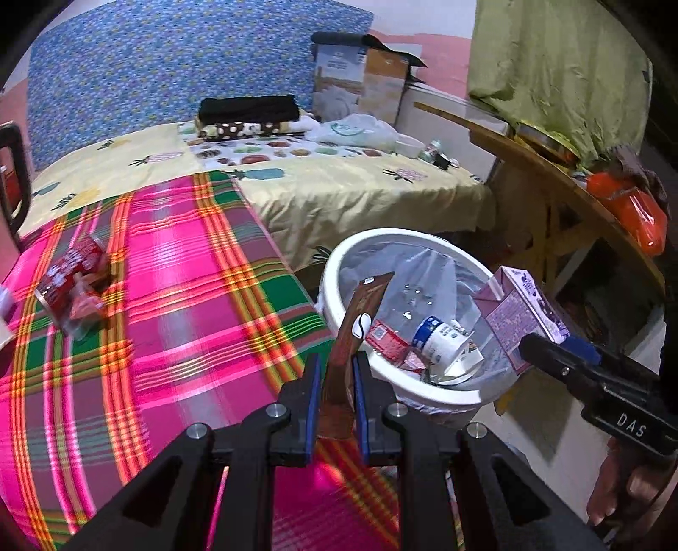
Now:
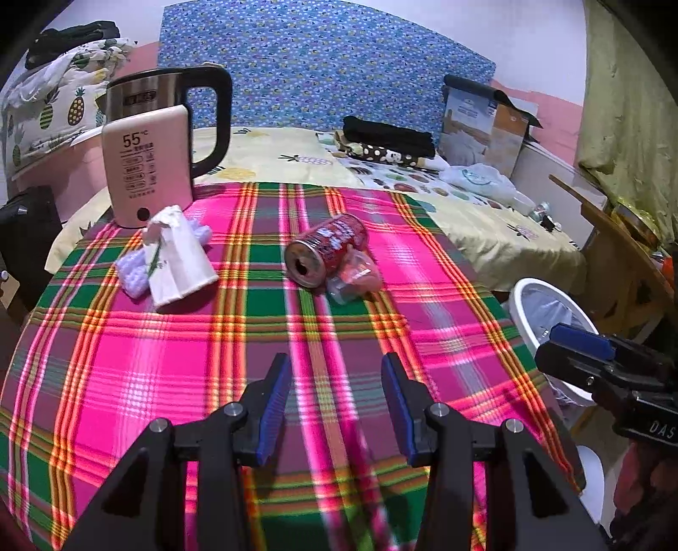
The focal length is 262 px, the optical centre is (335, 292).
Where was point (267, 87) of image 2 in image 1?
[125, 92]
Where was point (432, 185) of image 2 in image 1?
[292, 148]
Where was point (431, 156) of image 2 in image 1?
[296, 118]
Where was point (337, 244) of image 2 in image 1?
[61, 279]
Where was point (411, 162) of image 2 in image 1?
[274, 130]
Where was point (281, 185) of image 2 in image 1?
[84, 209]
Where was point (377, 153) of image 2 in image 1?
[233, 129]
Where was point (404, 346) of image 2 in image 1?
[123, 381]
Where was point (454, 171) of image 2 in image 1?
[323, 127]
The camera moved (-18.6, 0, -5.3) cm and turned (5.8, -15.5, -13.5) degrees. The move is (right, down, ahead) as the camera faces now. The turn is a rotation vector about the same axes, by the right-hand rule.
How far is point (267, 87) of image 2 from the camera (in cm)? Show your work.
Same point in image 1: (125, 92)
Lens distortion: too large to triangulate
Depth ≈ 98.1 cm
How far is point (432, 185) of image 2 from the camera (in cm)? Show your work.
Same point in image 1: (292, 148)
Lens distortion: too large to triangulate
Depth ≈ 89.7 cm
